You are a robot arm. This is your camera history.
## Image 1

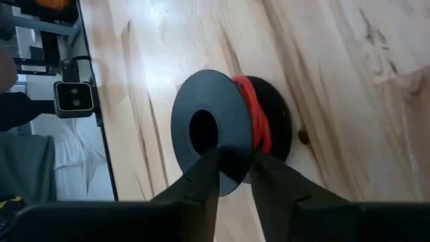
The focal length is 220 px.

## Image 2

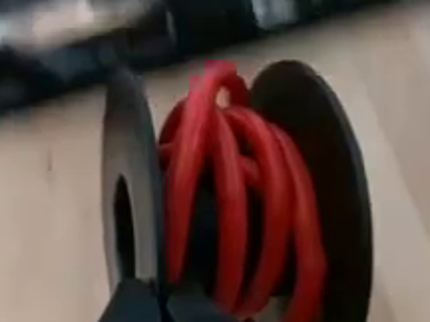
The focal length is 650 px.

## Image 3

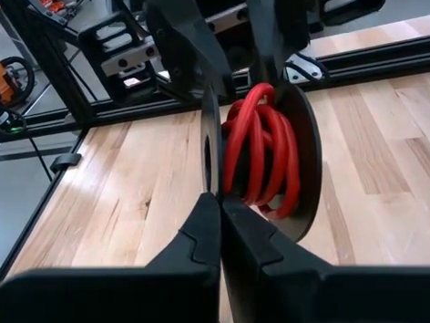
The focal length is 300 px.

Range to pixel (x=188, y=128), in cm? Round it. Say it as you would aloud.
fifty-one centimetres
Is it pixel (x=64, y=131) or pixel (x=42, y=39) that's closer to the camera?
pixel (x=42, y=39)
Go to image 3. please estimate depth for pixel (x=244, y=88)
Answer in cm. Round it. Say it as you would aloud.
fifty-two centimetres
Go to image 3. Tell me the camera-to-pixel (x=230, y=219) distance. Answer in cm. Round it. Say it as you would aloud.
eight centimetres
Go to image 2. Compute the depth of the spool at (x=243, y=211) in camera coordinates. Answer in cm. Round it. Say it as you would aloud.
eleven centimetres
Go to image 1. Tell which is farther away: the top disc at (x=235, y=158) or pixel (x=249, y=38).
pixel (x=249, y=38)
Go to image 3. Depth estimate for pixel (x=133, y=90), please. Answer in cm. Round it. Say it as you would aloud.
twenty-one centimetres
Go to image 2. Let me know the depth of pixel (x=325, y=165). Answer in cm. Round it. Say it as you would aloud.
thirteen centimetres
